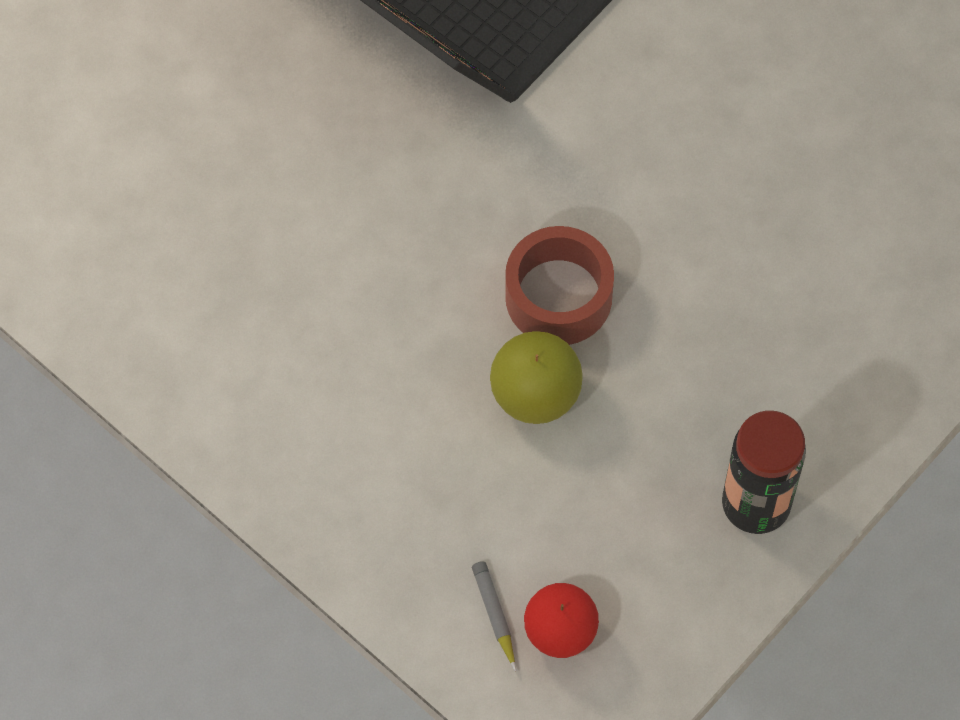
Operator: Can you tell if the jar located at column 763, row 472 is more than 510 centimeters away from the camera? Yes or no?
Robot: No.
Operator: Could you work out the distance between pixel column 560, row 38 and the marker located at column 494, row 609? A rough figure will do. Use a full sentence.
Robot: The Euclidean distance from pixel column 560, row 38 to the marker located at column 494, row 609 measures 58 centimeters.
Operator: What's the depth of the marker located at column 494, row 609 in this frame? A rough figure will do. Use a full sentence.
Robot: Looking through the camera, the marker located at column 494, row 609 is about 233 centimeters away.
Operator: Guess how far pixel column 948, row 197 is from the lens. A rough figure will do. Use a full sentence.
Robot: Relative to the camera, pixel column 948, row 197 sits at a depth of 251 centimeters.
